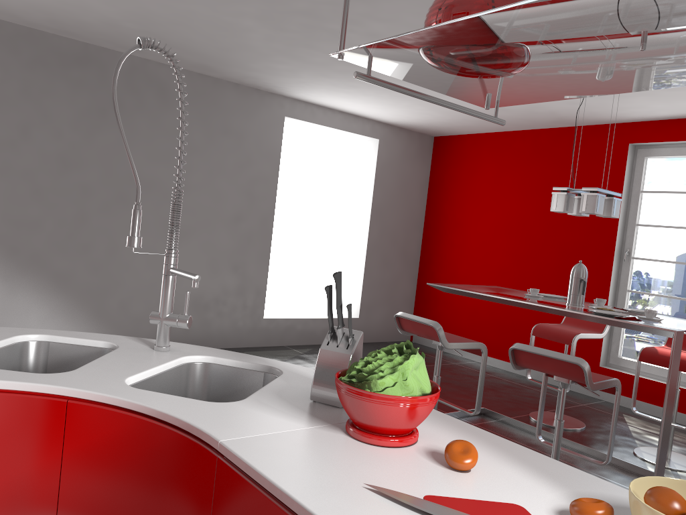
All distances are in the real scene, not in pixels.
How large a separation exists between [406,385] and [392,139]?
239 inches

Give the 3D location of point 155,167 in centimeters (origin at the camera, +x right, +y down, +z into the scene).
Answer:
(-168, -80, 534)

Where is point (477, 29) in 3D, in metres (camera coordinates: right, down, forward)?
(0.20, -0.34, 0.87)

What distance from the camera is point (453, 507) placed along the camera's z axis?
96 centimetres

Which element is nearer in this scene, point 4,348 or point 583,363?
point 4,348

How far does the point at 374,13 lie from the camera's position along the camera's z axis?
3.52 metres

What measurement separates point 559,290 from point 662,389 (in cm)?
131

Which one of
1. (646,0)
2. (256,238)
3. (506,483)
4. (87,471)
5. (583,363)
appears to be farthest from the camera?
(256,238)

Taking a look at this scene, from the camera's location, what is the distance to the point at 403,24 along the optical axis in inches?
143

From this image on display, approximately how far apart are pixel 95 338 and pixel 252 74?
154 inches

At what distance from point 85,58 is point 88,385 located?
4272 mm

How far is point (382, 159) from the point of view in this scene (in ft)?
22.9

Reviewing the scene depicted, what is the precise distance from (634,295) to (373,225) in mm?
2872

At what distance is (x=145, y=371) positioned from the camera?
5.16 ft

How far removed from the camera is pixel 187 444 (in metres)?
1.23

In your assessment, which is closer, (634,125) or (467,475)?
(467,475)

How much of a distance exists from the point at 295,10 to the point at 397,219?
3.88 meters

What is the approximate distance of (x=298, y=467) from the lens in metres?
1.06

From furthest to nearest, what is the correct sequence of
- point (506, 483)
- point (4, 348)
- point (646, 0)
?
1. point (4, 348)
2. point (506, 483)
3. point (646, 0)

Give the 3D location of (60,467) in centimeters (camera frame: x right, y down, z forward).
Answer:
(-65, 49, 137)

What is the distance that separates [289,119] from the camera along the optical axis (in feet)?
20.6

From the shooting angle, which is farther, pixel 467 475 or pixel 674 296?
pixel 674 296

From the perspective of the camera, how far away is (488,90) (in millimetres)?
1213
